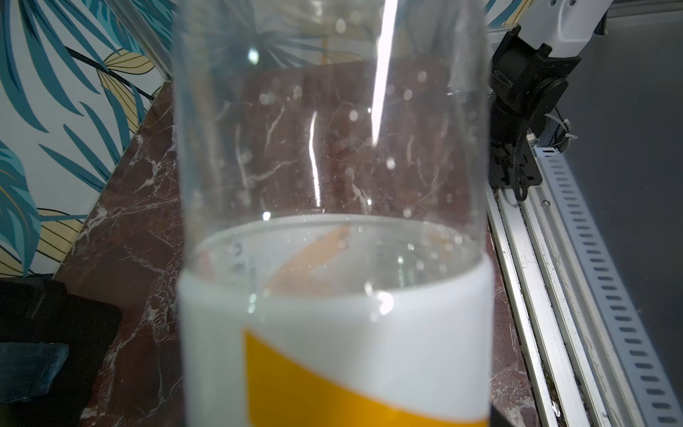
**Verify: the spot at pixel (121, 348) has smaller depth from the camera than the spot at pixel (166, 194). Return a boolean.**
True

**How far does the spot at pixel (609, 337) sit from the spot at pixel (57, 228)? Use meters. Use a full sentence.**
The segment joining the spot at pixel (57, 228) and the spot at pixel (609, 337) has a length of 0.86 m.

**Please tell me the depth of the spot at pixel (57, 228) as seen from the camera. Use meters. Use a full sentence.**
The estimated depth of the spot at pixel (57, 228) from the camera is 0.44 m.

